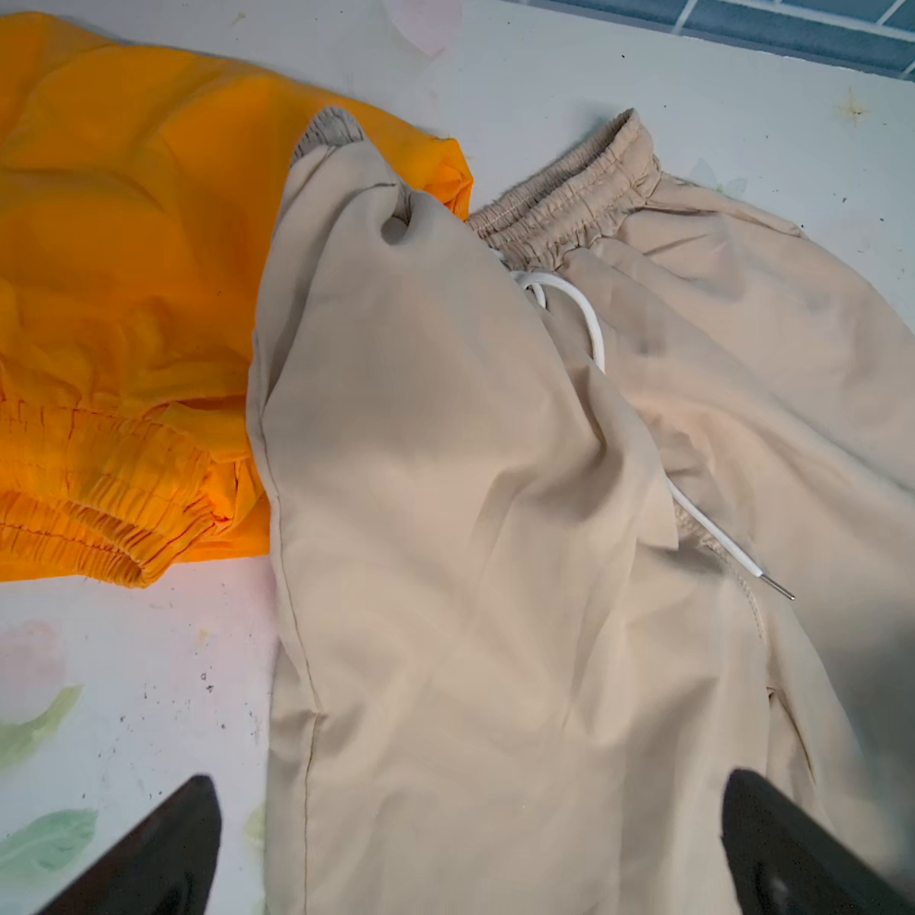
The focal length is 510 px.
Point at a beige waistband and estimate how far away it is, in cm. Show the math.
Position in the image: (566, 207)
Edges: (549, 165), (598, 237)
Span in pixels = √((598 - 549)² + (237 - 165)²) = 87 px
Actual span ≈ 5.7 cm
Distance from the camera = focal length · actual span / span in pixels = 510 · 5.7 / 87 = 33.4 cm
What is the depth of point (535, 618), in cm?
28.1
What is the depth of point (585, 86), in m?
0.365
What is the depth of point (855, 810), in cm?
32.0
